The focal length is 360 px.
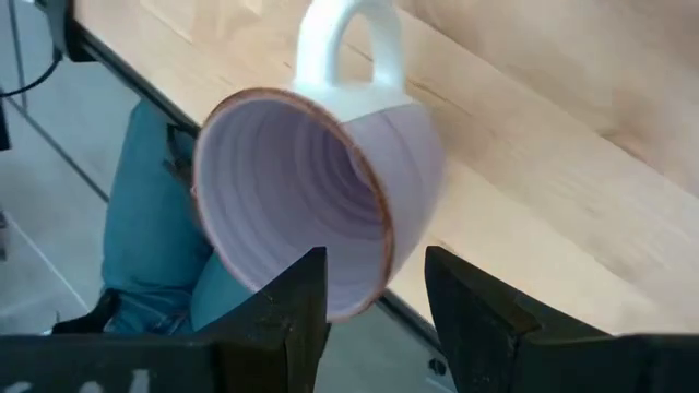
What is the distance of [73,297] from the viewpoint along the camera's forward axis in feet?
9.34

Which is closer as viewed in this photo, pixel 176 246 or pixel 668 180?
pixel 668 180

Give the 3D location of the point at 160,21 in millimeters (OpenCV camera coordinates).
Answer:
(-138, -132, 260)

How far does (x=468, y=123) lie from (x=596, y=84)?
53 mm

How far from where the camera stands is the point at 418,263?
0.22 meters

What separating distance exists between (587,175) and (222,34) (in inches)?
8.95

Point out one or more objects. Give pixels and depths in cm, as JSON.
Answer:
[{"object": "white handle", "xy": [318, 46], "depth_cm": 11.0}]

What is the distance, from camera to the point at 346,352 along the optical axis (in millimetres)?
1466

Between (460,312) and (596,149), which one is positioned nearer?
(460,312)

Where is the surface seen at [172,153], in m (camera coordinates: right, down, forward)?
(-0.140, -0.037, 0.284)

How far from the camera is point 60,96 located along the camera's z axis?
2082 millimetres

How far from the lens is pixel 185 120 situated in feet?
0.94

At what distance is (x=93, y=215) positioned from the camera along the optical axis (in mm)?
2285

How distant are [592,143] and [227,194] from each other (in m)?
0.16

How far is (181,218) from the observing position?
23.42 inches

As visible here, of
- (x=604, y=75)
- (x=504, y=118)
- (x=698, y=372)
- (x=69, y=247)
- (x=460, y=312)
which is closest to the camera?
(x=698, y=372)

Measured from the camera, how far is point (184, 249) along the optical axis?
1.990ft

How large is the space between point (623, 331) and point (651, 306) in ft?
0.06
